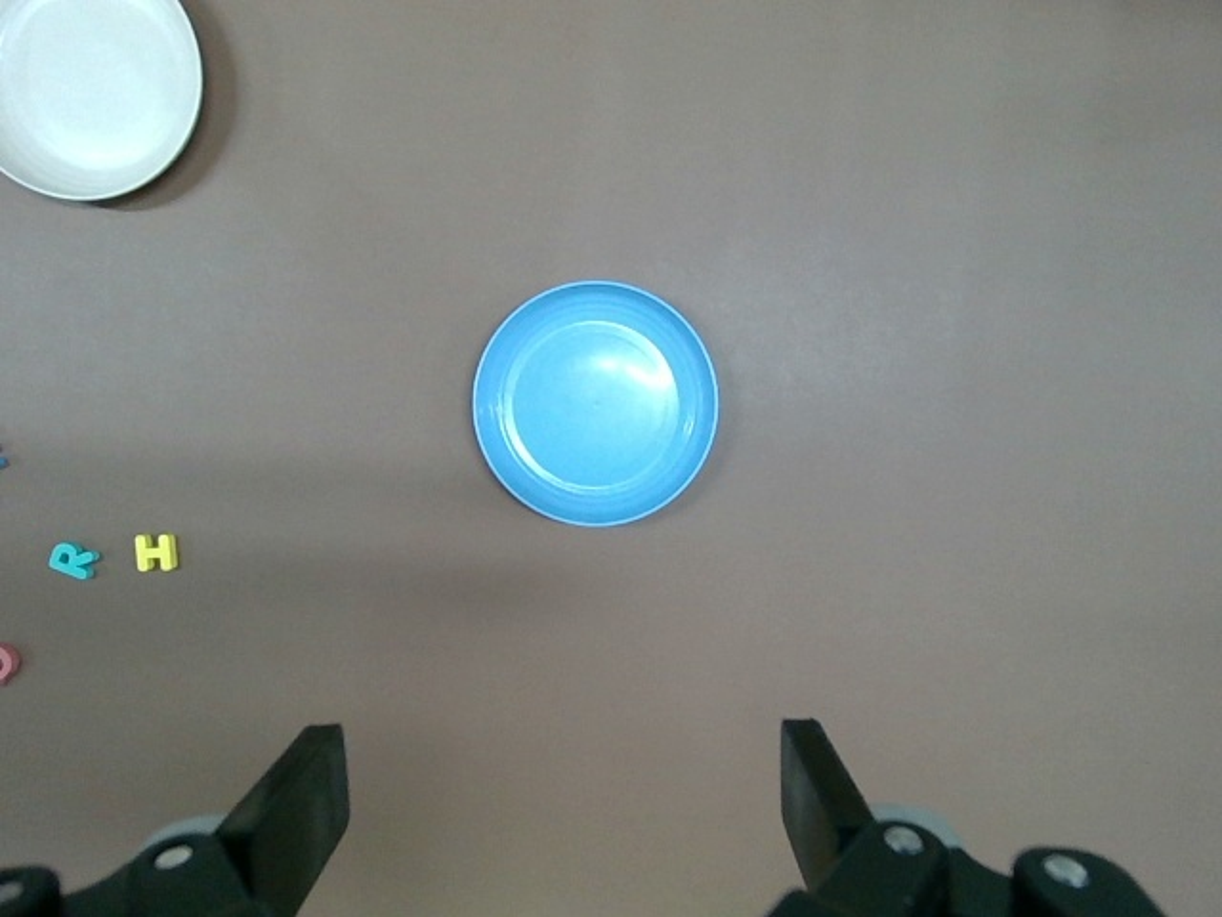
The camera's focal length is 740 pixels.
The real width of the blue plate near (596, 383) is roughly 0.198 metres.
